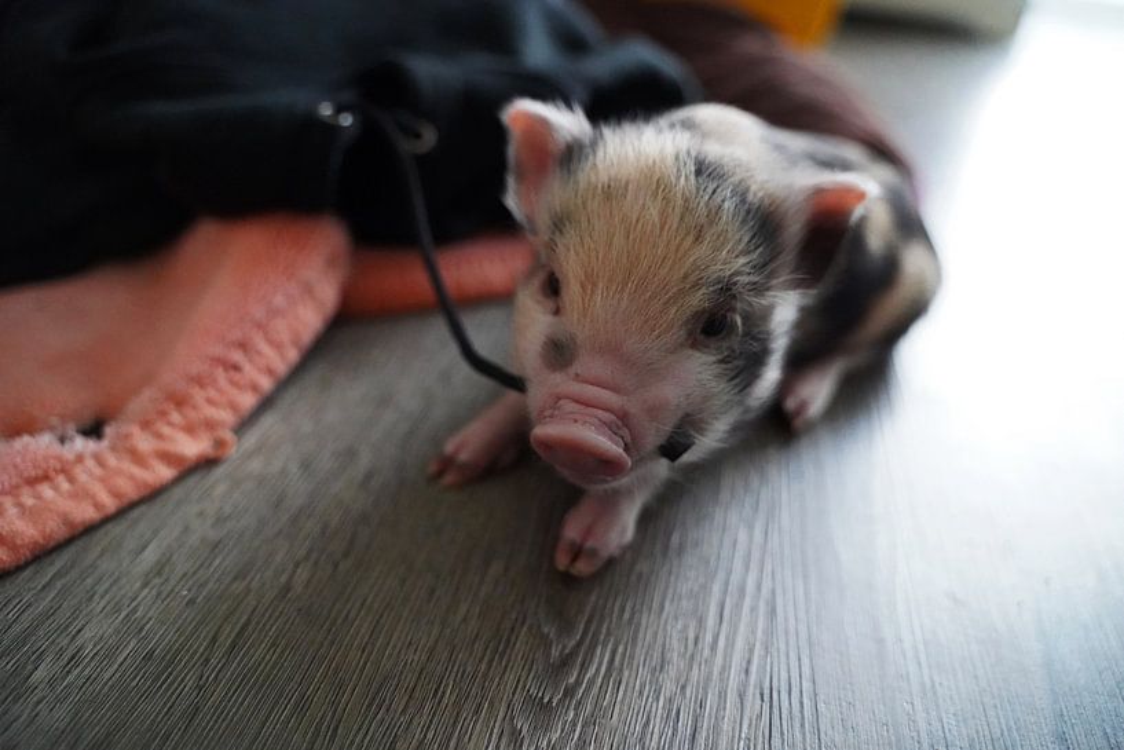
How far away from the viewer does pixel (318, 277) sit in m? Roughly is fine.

It's about 0.41 meters away.

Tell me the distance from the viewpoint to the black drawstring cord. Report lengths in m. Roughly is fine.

Estimated at 0.40 meters.

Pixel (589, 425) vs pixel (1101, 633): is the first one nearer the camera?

Yes.

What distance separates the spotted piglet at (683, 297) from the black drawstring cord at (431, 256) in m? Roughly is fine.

~0.12 meters

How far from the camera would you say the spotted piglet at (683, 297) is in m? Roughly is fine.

Maybe 0.32 meters.

